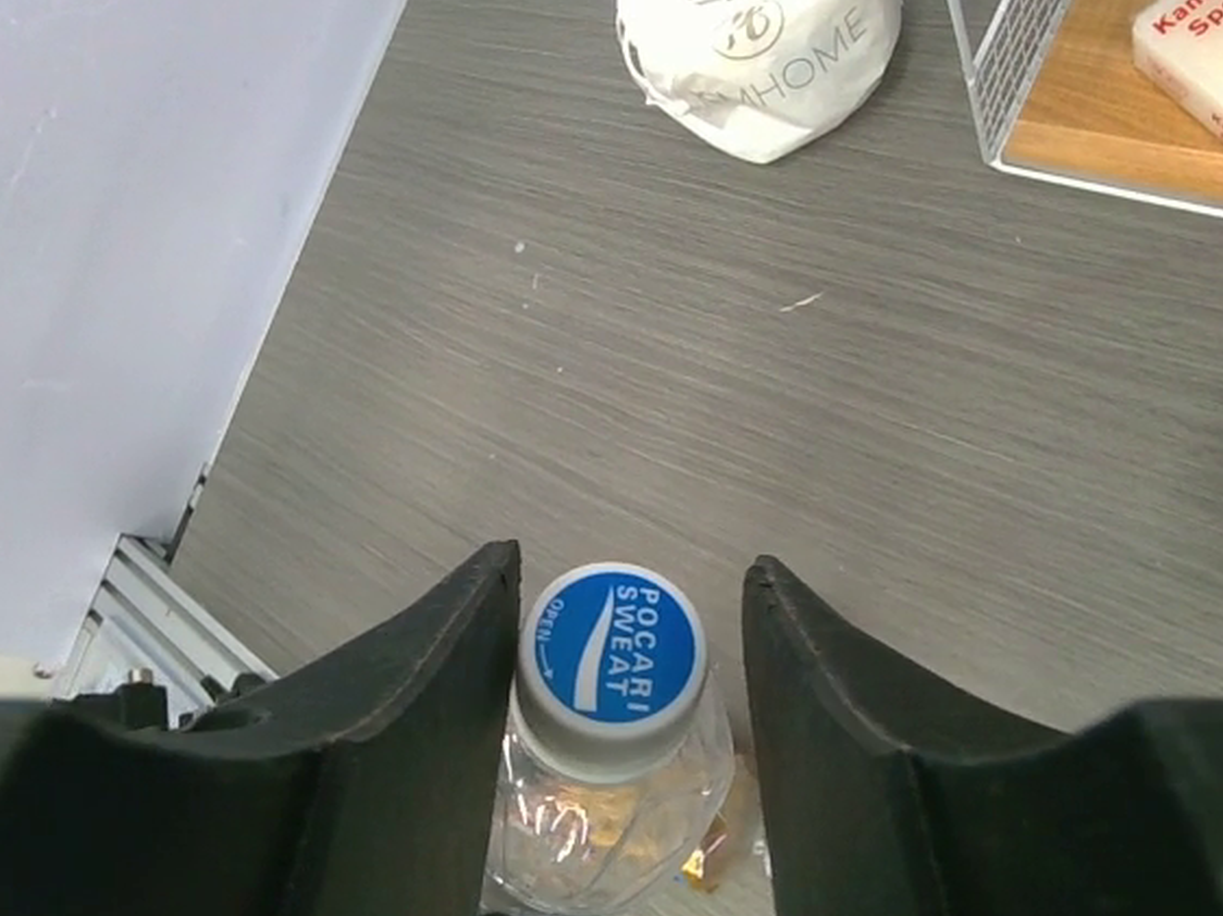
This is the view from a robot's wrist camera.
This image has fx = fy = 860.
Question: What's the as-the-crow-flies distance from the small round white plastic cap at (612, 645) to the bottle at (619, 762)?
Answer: 1.8 centimeters

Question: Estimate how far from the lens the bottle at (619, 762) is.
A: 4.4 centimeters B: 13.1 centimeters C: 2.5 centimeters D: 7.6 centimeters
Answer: B

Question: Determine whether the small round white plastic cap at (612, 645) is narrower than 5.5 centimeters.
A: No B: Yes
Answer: B

